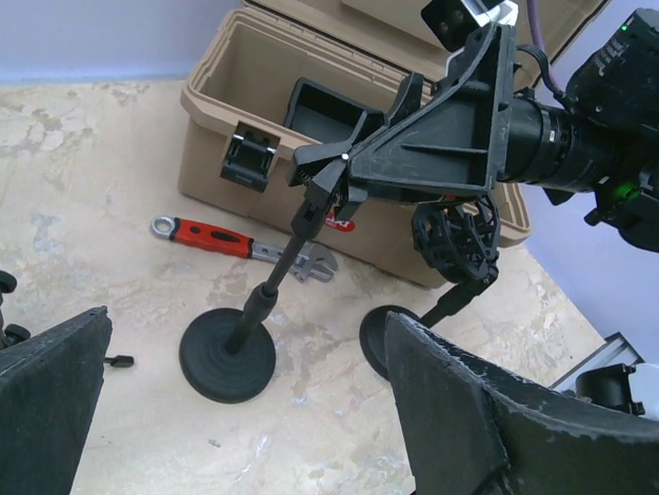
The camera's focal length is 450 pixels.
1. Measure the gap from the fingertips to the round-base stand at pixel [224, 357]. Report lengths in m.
0.367
